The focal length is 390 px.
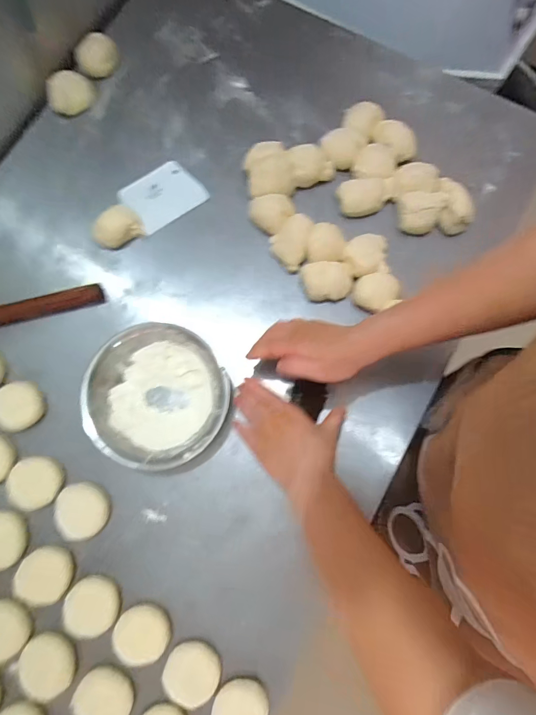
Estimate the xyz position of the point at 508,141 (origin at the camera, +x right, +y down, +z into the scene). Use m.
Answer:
(0.406, -0.364, 0.651)

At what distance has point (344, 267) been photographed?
0.569 m

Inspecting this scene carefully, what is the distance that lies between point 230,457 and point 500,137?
0.687 m

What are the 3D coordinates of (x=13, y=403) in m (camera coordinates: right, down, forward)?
(-0.360, 0.065, 0.544)

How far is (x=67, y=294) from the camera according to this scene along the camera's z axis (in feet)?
1.875

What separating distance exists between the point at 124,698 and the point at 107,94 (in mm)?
890

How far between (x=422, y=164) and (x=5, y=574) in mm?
839

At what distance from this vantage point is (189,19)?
0.675 metres

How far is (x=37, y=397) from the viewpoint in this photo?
56.1 centimetres

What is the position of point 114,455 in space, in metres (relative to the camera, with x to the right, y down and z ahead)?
(-0.200, 0.128, 0.503)

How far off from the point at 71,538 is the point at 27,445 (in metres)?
0.145

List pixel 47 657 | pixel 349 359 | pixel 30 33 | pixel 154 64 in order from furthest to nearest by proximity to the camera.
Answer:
pixel 154 64 → pixel 30 33 → pixel 47 657 → pixel 349 359

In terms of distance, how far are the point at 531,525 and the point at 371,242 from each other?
449 mm

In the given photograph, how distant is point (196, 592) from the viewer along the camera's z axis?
51.6 cm

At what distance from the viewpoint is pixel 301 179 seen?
613mm

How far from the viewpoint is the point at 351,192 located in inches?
23.70

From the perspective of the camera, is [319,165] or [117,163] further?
[117,163]

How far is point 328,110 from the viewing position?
0.647 metres

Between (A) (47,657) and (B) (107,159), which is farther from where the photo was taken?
(B) (107,159)

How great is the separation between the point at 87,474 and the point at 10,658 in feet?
0.766

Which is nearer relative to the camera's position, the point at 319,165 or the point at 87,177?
the point at 319,165

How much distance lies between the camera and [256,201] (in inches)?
23.75

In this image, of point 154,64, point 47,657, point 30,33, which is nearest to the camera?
point 47,657
